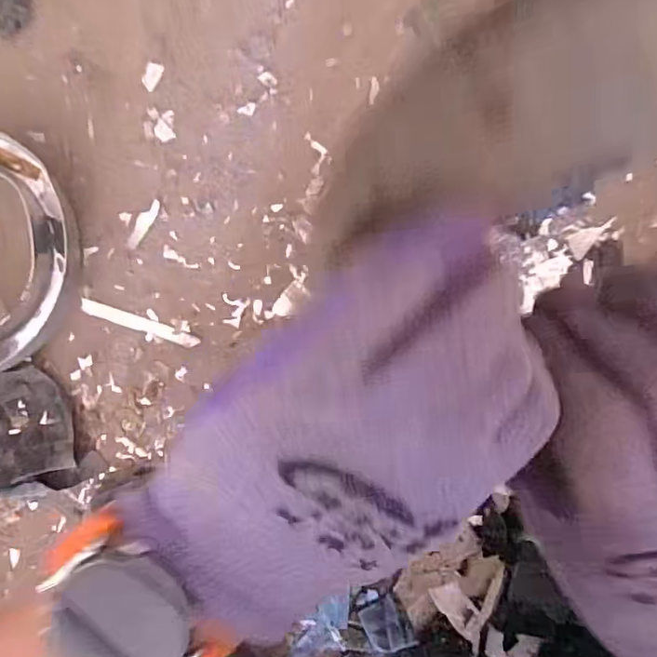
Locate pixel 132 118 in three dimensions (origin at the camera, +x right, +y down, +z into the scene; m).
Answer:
(-0.153, -0.159, 0.446)

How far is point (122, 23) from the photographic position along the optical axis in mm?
440

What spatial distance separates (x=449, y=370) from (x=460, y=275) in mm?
21

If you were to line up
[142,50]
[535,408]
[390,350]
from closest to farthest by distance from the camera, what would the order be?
[390,350] < [535,408] < [142,50]

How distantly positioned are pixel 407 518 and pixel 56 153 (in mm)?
423

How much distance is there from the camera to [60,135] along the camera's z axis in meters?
0.445

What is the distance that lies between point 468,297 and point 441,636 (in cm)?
44.0

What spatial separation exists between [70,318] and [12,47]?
0.678ft

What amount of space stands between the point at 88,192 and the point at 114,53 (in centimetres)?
10.4

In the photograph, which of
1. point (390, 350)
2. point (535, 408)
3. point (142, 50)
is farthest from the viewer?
point (142, 50)

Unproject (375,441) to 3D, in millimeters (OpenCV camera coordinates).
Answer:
(10, 28, 135)

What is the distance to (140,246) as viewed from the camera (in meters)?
0.455

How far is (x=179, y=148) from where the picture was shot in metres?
0.450

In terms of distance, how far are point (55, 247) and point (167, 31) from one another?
0.184 m

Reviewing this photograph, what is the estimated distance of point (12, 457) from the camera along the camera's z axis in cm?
44.6

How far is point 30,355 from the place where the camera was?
44.8 cm

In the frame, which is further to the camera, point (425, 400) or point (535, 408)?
point (535, 408)

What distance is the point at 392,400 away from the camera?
5.23 inches

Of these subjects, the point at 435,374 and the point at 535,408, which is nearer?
the point at 435,374

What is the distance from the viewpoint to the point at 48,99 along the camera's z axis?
1.448 ft

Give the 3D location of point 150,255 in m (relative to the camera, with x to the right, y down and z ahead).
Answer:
(-0.146, -0.056, 0.457)

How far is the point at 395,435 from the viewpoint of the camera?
0.135m

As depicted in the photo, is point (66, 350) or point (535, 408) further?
point (66, 350)
